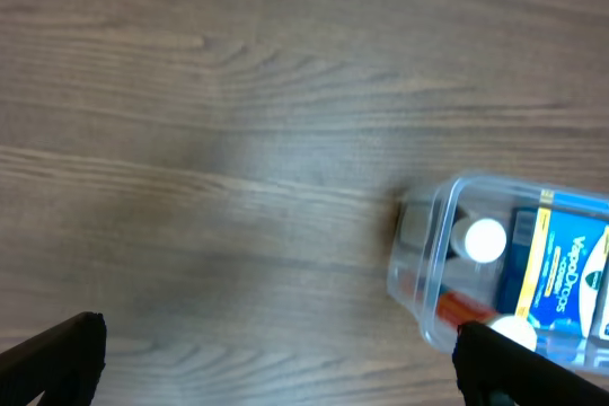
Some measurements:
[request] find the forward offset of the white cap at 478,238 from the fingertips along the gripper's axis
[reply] 5 inches
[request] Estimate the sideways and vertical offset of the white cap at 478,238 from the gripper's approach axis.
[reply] right 5 inches, down 2 inches
